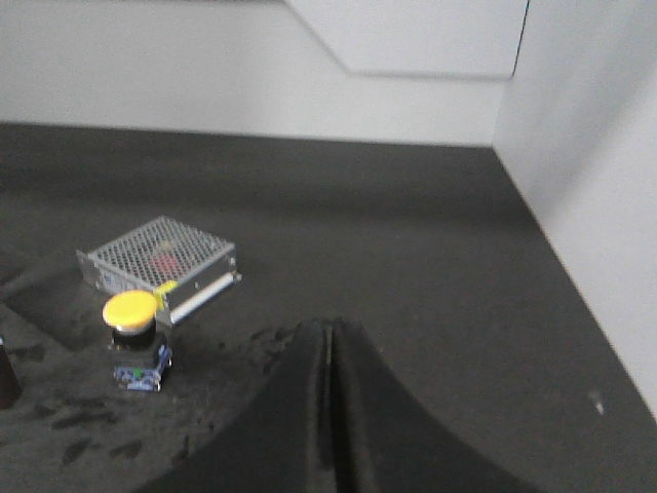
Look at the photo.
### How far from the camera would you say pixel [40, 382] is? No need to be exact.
41 cm

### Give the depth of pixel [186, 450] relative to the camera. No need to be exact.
36 cm

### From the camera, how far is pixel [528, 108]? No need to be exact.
73 cm

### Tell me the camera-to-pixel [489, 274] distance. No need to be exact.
56 cm

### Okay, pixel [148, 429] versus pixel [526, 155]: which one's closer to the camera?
pixel [148, 429]

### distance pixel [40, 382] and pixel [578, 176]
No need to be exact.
55 cm

